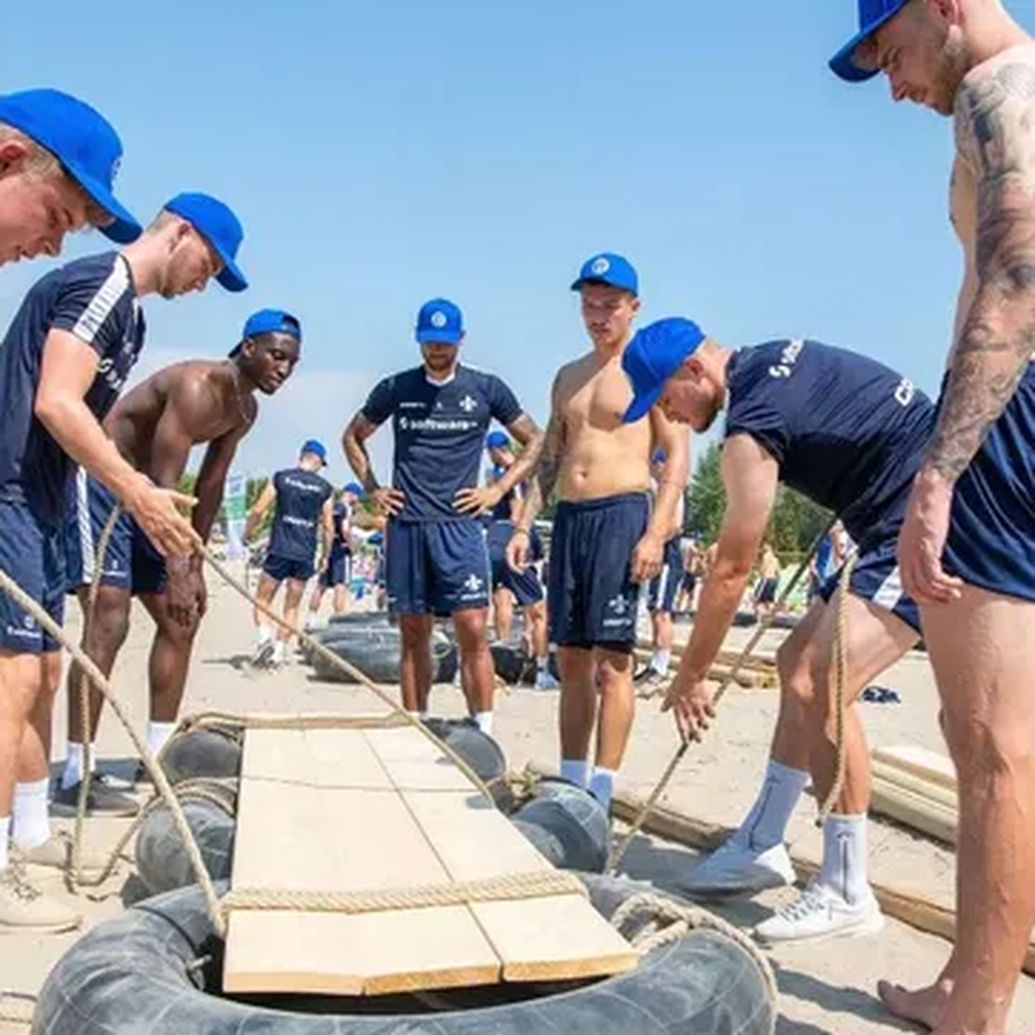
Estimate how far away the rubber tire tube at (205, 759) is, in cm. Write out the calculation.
Endpoints: (158, 756), (241, 756)
True size ~ 32.5 cm
Size in pixels = 241 - 158 = 83 px
Focal length ~ 1240 px
Distance from the camera = focal length * true size / size in pixels = 1240 * 32.5 / 83 = 485.5 cm
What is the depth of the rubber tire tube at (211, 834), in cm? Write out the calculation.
Endpoints: (133, 846), (233, 846)
True size ~ 29.4 cm
Size in pixels = 233 - 133 = 100 px
Distance from the camera = focal length * true size / size in pixels = 1240 * 29.4 / 100 = 364.6 cm
